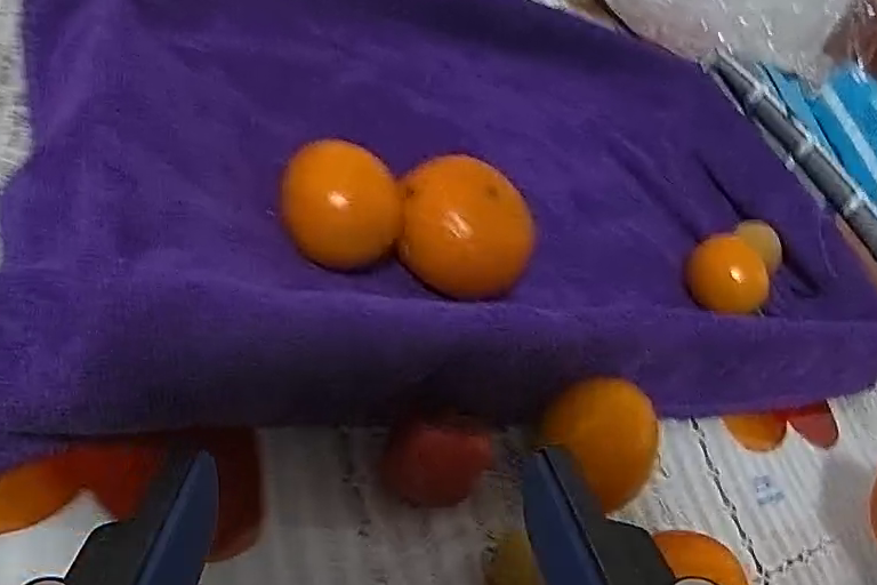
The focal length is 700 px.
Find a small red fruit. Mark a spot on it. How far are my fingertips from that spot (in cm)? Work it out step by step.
Where the fingertips would meet: at (373, 462), depth ≈ 13.1 cm
Small red fruit: at (432, 465), depth ≈ 14.8 cm
Ahead = object depth - fingertip depth = 14.8 - 13.1 = 1.7 cm
Right of the fingertips ≈ 1.3 cm
Down from the fingertips ≈ 0.5 cm
Distance = √(ahead² + right² + down²) = √(1.7² + 1.3² + 0.5²) = 2.2 cm
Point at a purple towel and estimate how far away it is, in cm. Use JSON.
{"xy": [191, 47], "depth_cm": 22.0}
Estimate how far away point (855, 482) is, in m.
0.230
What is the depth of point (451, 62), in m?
0.316
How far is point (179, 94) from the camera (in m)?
0.192
